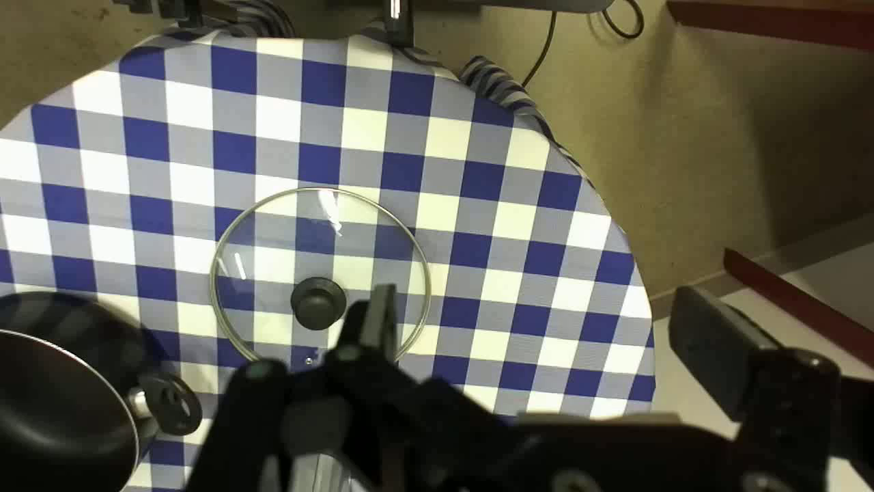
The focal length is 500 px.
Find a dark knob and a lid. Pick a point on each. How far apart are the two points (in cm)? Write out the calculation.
Dark knob: pixel (317, 294), depth ≈ 52.2 cm
Lid: pixel (317, 244), depth ≈ 55.6 cm
Gap in the image plane ≈ 5.3 cm
Depth gap = 55.6 − 52.2 = 3.4 cm
Distance = √(gap in the image plane² + depth gap²) = √(5.3² + 3.4²) = 6.3 cm
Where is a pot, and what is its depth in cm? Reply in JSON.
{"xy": [89, 400], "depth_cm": 58.9}
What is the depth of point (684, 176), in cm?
145.8
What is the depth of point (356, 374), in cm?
10.9
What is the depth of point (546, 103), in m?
1.361
